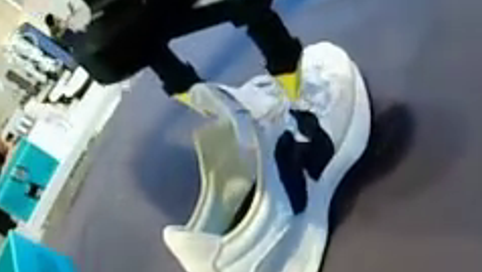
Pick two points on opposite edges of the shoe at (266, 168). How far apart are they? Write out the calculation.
Real size: about 13.3 cm
Edge pixels: (194, 142), (333, 193)
Size in pixels = sqrt((333 - 194)^2 + (193 - 142)^2) = 148 px
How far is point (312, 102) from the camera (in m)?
0.393
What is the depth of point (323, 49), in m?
0.445
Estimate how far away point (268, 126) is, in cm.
34.1
